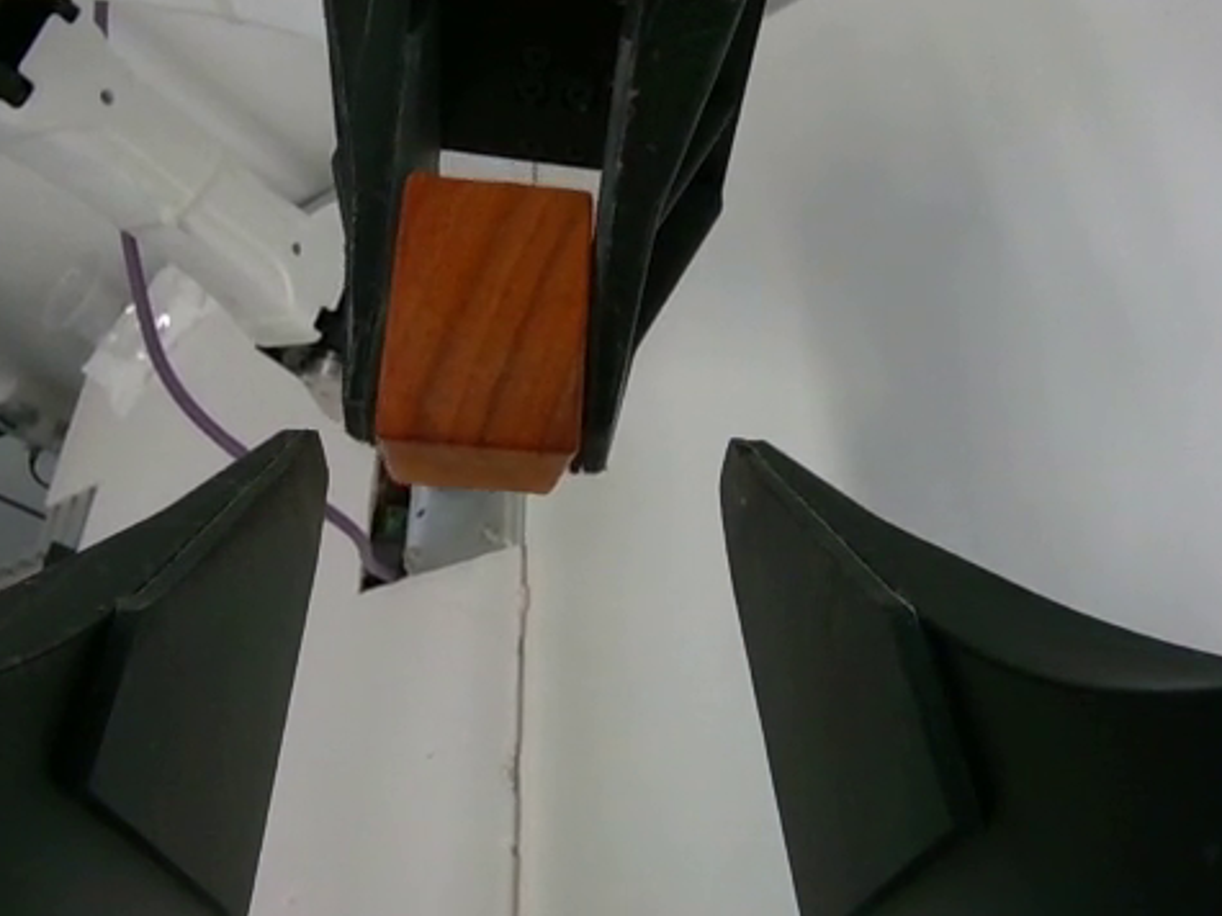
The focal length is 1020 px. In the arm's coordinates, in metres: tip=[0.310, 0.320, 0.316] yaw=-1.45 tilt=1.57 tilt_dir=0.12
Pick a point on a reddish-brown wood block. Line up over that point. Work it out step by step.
Reddish-brown wood block: at (490, 292)
Where the gripper would land: (514, 465)
Error right in the image ≈ 0.006 m, ignoring height (the point only appears left of the landing spot because of the viewpoint)
Error up in the image ≈ 0.021 m
Image right, in the arm's axes = (cos(yaw), sin(yaw)) = (cos(-1.45), sin(-1.45)) = (0.121, -0.993)
Image up, in the arm's axes = (-sin(yaw), cos(yaw)) = (0.993, 0.121)
Move = error right × image right + error up × image up = 0.006 × (0.121, -0.993) + 0.021 × (0.993, 0.121) = (0.022, -0.003) m
Target = tip + move = (0.310, 0.320) + (0.022, -0.003) = (0.332, 0.317) m
Length of the move = √(0.022² + (-0.003)²) = 0.022 m
Lined up to begin with (within 0.02 m)? 0.022 ≥ 0.02, so no
